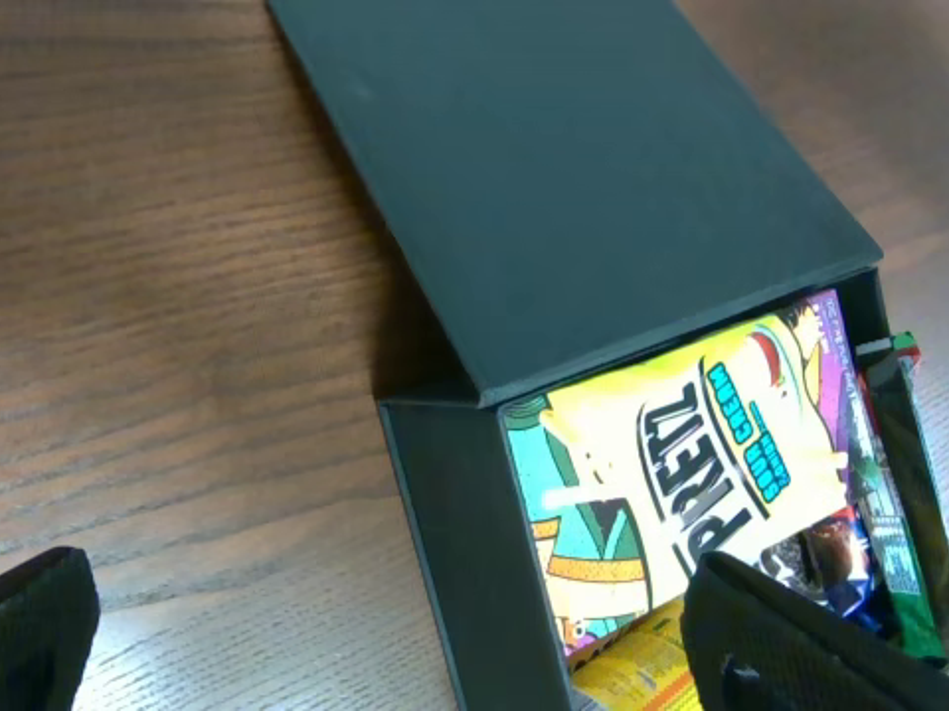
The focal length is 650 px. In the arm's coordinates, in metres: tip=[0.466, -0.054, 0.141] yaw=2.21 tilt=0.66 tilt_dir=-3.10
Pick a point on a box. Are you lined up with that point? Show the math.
Box: at (613, 218)
Spot straight below the gripper: (216, 475)
Offset right in the image ~ 0.122 m
Offset up in the image ~ 0.092 m
Image right, in the arm's axes = (cos(yaw), sin(yaw)) = (cos(2.21), sin(2.21)) = (-0.597, 0.803)
Image up, in the arm's axes = (-sin(yaw), cos(yaw)) = (-0.803, -0.597)
Move = offset right * image right + offset up * image up = 0.122 * (-0.597, 0.803) + 0.092 * (-0.803, -0.597) = (-0.147, 0.043) m
Goal = tip + move = (0.466, -0.054) + (-0.147, 0.043) = (0.319, -0.011) m
Distance to move = sqrt((-0.147)**2 + 0.043**2) = 0.153 m
Lined up (within 0.02 m)? 0.153 >= 0.02, so no
